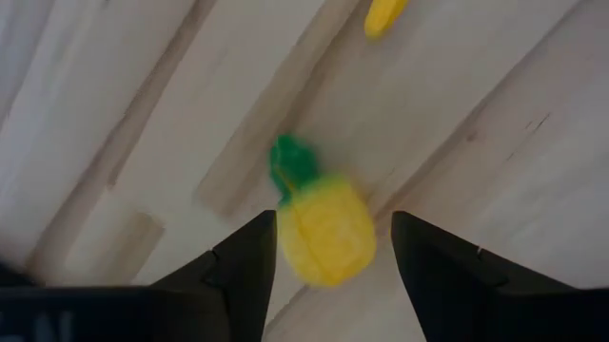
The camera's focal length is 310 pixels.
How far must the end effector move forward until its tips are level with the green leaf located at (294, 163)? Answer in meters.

0.047 m

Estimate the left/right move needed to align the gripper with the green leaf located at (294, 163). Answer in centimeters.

left 1.6 cm

